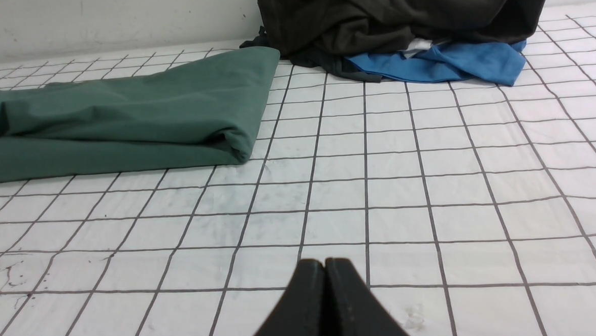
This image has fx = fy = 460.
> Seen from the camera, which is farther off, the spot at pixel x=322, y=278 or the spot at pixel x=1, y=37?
spot at pixel x=1, y=37
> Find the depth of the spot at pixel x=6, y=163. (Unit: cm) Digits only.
45.4
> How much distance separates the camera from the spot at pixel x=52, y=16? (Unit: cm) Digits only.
76.5
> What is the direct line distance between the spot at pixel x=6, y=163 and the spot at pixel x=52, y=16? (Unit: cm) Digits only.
41.3
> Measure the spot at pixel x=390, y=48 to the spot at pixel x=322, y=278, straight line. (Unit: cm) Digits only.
50.3
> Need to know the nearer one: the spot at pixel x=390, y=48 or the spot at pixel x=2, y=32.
spot at pixel x=390, y=48
